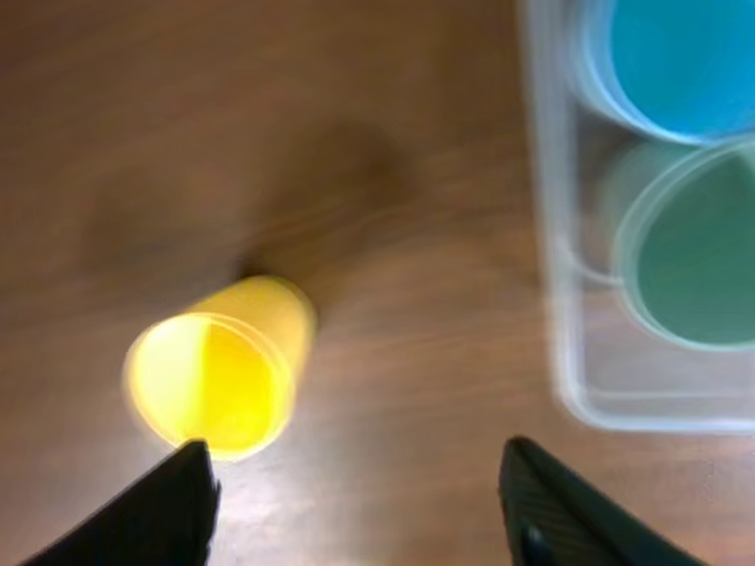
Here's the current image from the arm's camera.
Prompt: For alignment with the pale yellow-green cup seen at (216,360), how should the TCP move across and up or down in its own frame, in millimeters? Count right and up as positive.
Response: -85, -96

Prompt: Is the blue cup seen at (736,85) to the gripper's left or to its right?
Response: right

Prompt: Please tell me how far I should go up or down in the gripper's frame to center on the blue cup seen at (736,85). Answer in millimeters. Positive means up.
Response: 56

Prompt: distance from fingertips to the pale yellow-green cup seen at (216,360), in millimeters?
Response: 215

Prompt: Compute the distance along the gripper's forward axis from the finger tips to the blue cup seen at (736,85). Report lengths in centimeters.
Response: 12.8

